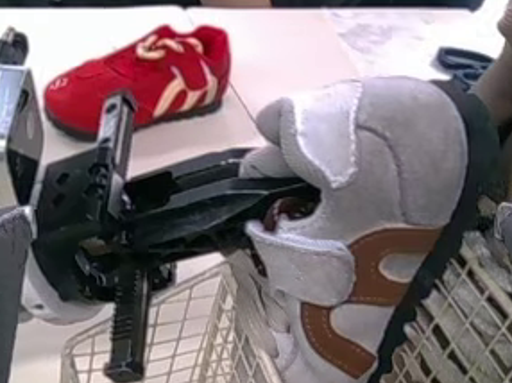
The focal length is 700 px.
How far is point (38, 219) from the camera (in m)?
0.252
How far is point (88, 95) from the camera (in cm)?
54.2
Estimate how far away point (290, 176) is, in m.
0.235
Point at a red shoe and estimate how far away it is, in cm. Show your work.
Position in the image: (176, 74)
Edges: (130, 46), (147, 126)
Size in pixels = sqrt((147 - 130)^2 + (126 - 46)^2) = 82 px
True size: about 6.9 cm
Distance from the camera = focal length * true size / size in pixels = 700 * 6.9 / 82 = 58.9 cm
